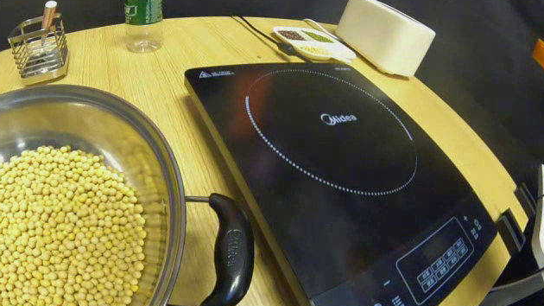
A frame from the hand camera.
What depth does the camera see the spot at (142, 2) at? 13.4 inches
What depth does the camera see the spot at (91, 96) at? 7.7 inches
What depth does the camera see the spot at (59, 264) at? 5.8 inches
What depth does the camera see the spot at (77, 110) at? 7.8 inches
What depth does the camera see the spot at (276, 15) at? 27.5 inches
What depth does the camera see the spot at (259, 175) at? 8.4 inches
